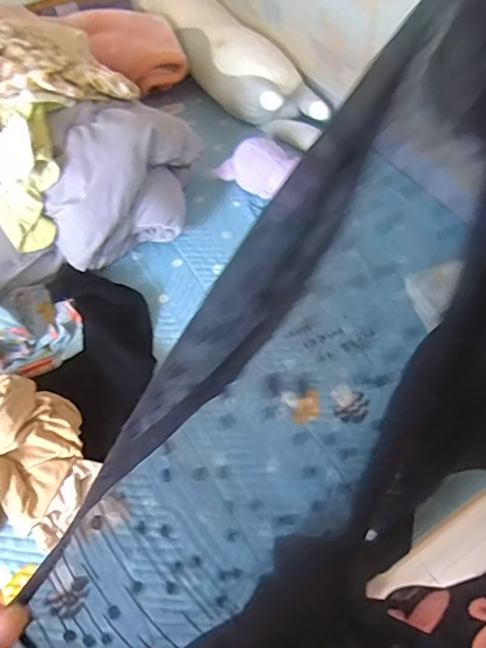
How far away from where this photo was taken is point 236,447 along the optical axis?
921 mm

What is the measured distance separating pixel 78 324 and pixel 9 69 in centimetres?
52.3

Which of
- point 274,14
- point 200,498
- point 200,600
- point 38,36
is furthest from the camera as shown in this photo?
point 274,14

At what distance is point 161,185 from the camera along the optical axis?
3.850 feet

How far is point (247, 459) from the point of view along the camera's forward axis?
905 millimetres

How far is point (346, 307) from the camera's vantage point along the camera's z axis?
42.19 inches

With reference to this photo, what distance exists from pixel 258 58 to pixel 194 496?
119.4 centimetres

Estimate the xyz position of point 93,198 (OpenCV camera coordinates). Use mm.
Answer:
(-299, -250, 1054)

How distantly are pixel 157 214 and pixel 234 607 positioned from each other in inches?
32.42

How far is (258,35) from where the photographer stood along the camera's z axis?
5.091 ft

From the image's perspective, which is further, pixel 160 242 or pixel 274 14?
pixel 274 14

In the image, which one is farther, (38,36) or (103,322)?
(38,36)

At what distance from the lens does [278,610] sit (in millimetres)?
712

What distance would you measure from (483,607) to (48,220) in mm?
1040

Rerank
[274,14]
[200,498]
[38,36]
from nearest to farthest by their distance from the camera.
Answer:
[200,498]
[38,36]
[274,14]

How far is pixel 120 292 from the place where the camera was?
1.095 meters

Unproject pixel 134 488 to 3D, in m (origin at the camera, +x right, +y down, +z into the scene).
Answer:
(-0.190, 0.289, 0.888)

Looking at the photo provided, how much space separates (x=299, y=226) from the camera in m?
0.277

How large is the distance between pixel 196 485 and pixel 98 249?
53.5 centimetres

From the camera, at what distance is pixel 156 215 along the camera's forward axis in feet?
3.887

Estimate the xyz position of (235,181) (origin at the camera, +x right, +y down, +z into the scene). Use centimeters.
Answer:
(-1.7, -35.5, 131.2)

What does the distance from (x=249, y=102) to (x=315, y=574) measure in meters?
1.142
